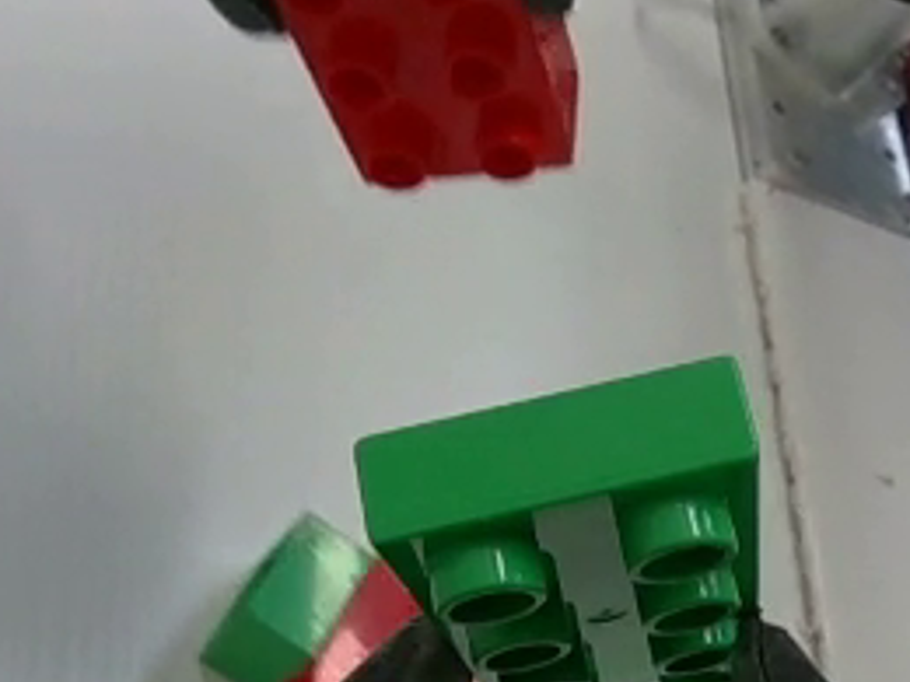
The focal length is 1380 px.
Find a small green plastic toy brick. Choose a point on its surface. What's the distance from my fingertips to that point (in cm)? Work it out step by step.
Where the fingertips would meet: pixel (598, 661), depth ≈ 14.9 cm
Small green plastic toy brick: pixel (278, 627), depth ≈ 30.3 cm
Forward = object depth - fingertip depth = 30.3 - 14.9 = 15.4 cm
Right of the fingertips ≈ -7.8 cm
Down from the fingertips ≈ 1.2 cm
Distance = sqrt(forward^2 + right^2 + down^2) = sqrt(15.4^2 + (-7.8)^2 + 1.2^2) = 17.3 cm
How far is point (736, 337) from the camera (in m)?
0.484
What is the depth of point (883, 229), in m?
0.564
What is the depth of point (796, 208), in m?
0.534
